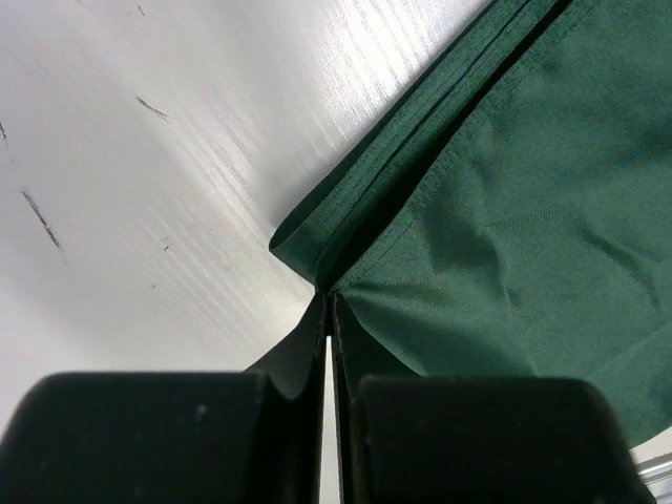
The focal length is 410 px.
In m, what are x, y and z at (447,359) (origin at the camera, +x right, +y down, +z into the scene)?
(0.056, 0.053, 0.206)

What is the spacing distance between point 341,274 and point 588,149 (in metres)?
0.113

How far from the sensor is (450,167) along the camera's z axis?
161 mm

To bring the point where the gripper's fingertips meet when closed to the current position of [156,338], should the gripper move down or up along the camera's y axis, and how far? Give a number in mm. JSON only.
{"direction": "down", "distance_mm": 21}

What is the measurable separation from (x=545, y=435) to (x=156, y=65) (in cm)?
14.8

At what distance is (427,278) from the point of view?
0.181 meters

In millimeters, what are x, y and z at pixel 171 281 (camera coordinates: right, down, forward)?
(-71, 12, 176)

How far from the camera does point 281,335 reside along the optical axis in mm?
196

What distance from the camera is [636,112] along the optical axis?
0.158 m

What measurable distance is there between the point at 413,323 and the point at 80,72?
0.529 ft

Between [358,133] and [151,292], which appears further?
[151,292]

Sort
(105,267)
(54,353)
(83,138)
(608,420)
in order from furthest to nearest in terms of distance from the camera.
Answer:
(54,353) → (105,267) → (83,138) → (608,420)

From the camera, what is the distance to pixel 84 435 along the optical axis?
31mm

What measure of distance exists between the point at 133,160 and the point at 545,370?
0.220 metres

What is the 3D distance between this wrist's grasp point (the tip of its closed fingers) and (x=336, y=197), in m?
0.041

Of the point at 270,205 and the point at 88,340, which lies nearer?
the point at 270,205

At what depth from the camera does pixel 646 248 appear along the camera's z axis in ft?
0.613

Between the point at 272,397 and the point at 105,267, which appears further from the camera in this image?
the point at 105,267

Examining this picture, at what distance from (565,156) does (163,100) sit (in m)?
0.154

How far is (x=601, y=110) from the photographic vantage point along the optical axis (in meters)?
0.157

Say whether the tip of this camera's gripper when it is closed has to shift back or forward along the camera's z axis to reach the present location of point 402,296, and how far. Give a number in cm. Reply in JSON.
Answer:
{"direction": "forward", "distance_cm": 3.3}

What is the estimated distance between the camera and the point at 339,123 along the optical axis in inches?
5.83

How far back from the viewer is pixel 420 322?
7.53 inches

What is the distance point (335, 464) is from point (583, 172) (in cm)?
16.3

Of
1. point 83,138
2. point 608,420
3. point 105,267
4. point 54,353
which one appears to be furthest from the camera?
point 54,353

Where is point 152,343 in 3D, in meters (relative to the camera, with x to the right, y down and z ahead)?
(-0.087, 0.042, 0.193)

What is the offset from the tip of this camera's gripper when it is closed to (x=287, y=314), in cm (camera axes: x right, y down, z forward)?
(-2.0, 0.9, 4.0)
